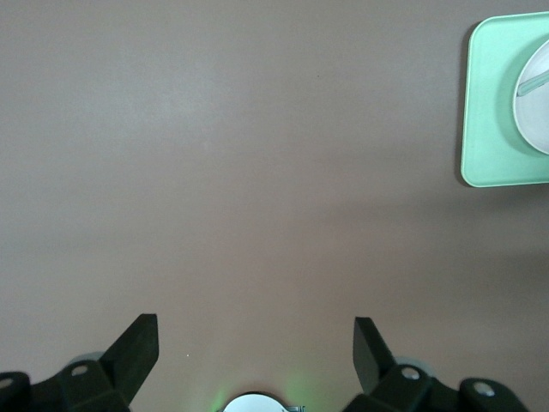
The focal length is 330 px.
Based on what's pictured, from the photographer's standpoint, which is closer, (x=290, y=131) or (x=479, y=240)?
(x=290, y=131)

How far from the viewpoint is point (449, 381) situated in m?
0.681

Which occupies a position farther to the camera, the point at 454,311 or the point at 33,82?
the point at 454,311

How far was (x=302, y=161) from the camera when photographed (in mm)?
578

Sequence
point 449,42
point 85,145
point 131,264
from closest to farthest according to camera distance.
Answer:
point 449,42 < point 85,145 < point 131,264

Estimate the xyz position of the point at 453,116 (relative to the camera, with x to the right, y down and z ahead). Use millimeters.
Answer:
(295, -156, 552)

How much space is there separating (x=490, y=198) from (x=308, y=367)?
477mm

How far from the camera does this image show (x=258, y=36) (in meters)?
0.529

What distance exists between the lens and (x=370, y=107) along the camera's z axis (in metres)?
0.552

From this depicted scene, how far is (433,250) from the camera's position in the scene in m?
0.612

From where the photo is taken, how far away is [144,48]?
0.538m

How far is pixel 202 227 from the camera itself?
613 mm

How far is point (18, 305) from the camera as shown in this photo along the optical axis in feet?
2.185

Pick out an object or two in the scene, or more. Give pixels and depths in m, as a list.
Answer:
- tray (489, 103): 0.543 m

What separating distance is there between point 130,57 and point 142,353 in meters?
0.544

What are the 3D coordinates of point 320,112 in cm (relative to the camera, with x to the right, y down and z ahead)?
(7.2, -16.4, 55.7)

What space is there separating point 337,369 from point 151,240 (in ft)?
1.494

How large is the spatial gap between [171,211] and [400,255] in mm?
430
